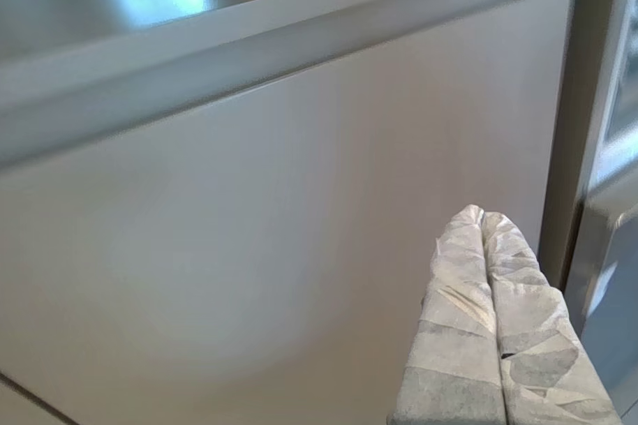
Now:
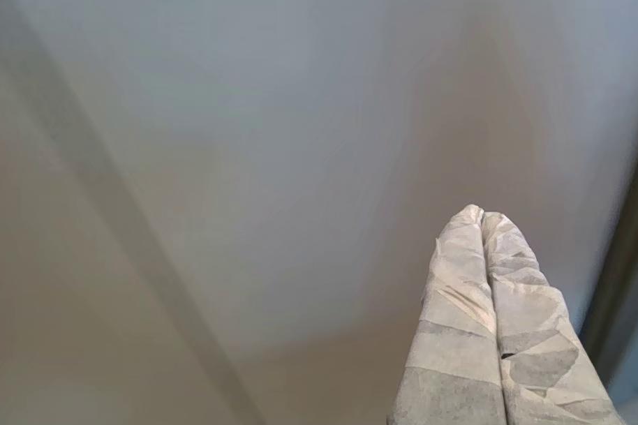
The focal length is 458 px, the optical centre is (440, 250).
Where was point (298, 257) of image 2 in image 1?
out of view
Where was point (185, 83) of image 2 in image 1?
[204, 416]
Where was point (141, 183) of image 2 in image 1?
out of view
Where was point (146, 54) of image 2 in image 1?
[179, 416]
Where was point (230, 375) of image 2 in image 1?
out of view
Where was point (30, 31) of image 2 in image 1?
out of view
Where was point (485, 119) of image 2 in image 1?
[410, 328]
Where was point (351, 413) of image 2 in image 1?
out of view
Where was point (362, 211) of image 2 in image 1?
[331, 414]
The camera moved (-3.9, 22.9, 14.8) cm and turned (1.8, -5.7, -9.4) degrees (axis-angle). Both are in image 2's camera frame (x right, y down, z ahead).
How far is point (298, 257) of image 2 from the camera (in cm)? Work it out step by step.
Same point in image 1: out of view, so can't triangulate
Depth ≈ 40.1 cm
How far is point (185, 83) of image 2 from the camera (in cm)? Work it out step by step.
Same point in image 1: (204, 416)
Lens distortion: small
Without the rotation = (204, 416) rotated by (-1.8, 5.7, 9.4) degrees = (233, 388)
Parallax in y = 388 - 83 = 305 px
Pixels from centre = 388 - 250 = 138 px
Depth = (focal length × move down - pixels from centre × move ahead) / parallax = (458 × 22.9 - 138 × 14.8) / 305 = (10488.2 - 2042.4) / 305 = 8445.8 / 305 = 27.7 cm
